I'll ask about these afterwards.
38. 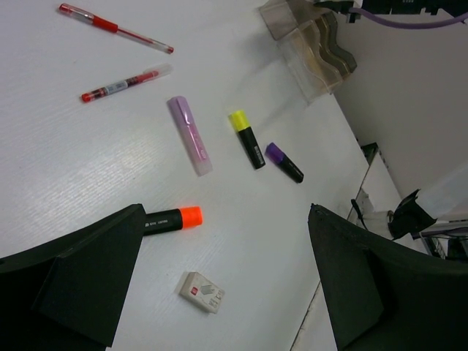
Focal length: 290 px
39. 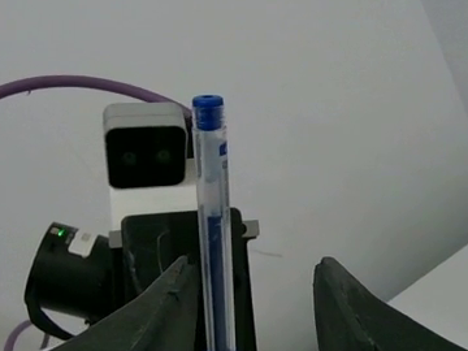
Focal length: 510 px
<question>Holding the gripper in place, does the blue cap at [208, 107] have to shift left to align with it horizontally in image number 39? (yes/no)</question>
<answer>No</answer>
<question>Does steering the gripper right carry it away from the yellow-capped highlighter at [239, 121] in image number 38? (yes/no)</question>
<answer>No</answer>
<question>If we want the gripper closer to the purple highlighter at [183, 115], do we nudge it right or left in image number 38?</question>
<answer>left</answer>
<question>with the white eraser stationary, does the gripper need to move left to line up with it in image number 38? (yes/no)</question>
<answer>Yes</answer>
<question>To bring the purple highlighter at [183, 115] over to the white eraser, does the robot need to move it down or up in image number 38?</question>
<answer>down</answer>
